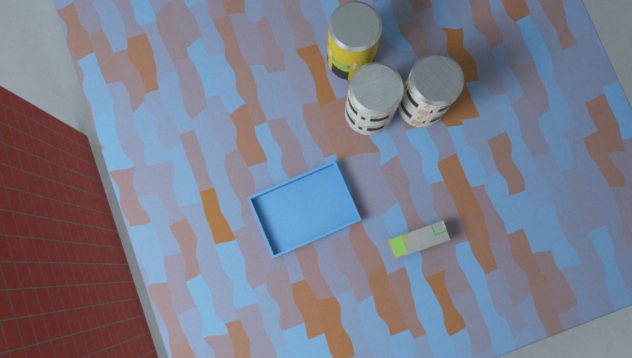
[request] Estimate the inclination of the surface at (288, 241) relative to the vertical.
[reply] 90 deg.
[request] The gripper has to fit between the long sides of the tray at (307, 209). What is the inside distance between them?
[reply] 0.082 meters.
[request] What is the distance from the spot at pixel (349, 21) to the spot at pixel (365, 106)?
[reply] 0.109 meters.
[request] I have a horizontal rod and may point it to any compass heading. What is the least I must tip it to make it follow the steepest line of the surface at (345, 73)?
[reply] 90 deg.
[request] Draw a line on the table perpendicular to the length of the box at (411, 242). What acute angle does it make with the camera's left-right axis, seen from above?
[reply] 72 deg.
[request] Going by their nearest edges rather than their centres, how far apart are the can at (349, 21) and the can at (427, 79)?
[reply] 0.054 meters.
